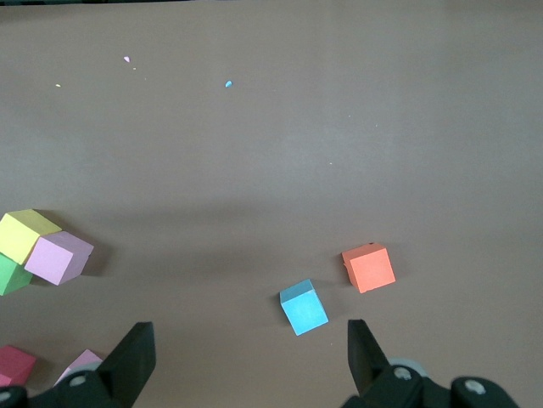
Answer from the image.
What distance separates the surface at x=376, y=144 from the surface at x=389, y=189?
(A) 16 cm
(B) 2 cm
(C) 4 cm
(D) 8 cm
(D) 8 cm
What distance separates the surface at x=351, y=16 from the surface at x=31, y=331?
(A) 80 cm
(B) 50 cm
(A) 80 cm
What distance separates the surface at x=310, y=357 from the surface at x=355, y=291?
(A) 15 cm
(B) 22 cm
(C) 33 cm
(A) 15 cm
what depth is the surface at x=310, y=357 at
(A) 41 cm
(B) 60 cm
(B) 60 cm
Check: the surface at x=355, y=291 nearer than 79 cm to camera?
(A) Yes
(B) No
(A) Yes
